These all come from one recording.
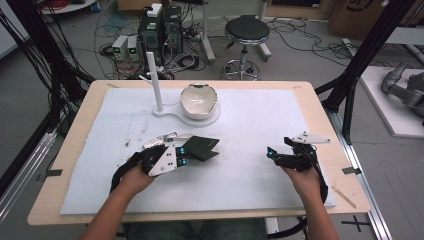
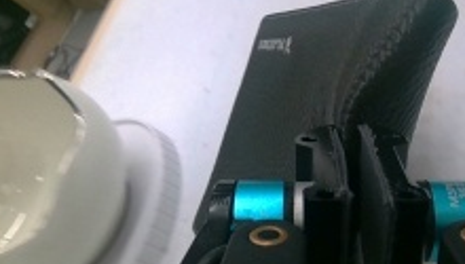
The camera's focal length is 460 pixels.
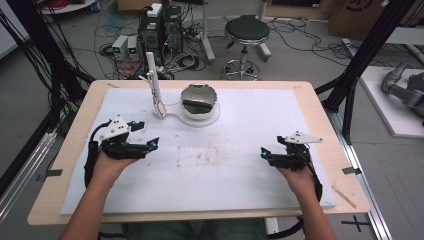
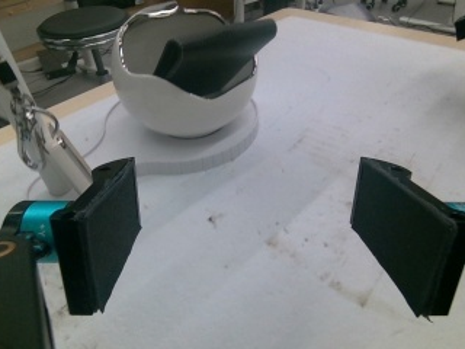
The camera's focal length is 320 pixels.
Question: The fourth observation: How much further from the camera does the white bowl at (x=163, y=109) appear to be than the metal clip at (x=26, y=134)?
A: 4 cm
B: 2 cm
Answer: A

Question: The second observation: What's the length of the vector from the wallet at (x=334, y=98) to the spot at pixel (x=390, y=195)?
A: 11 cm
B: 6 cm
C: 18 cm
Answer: B

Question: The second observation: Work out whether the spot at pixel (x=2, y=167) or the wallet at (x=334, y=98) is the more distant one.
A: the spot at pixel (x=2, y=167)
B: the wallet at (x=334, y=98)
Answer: A

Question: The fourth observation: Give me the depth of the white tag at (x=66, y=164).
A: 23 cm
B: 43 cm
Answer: A

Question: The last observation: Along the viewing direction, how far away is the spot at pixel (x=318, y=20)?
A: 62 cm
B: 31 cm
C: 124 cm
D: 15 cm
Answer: A

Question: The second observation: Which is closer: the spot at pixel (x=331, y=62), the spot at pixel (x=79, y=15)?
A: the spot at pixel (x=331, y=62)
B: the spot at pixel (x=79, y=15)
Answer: A

